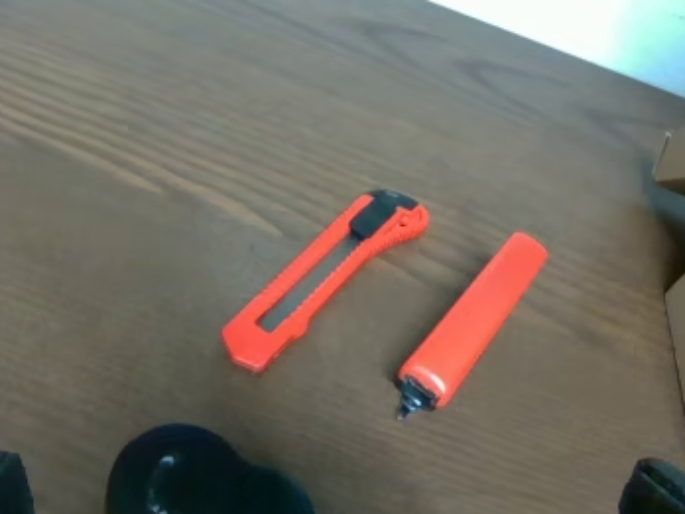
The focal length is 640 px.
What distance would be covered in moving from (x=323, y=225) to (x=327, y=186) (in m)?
0.032

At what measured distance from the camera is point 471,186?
1.302ft

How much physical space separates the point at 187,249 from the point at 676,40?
1.616 feet

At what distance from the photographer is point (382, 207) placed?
333mm

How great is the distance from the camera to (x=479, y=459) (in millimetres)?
265

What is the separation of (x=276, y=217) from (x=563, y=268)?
168 millimetres

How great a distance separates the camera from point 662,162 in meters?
0.431

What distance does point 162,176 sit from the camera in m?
0.323

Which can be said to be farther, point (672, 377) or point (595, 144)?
point (595, 144)

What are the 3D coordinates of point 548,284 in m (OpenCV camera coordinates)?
(0.113, 0.015, 0.355)

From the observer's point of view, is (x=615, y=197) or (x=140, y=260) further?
(x=615, y=197)

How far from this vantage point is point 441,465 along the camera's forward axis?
0.847 feet

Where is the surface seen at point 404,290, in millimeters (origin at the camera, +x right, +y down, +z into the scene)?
(31, 17, 319)

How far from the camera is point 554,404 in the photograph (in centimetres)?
29.7

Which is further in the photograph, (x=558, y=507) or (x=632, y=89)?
(x=632, y=89)

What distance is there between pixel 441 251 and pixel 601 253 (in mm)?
111

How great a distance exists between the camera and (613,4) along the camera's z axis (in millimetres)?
558
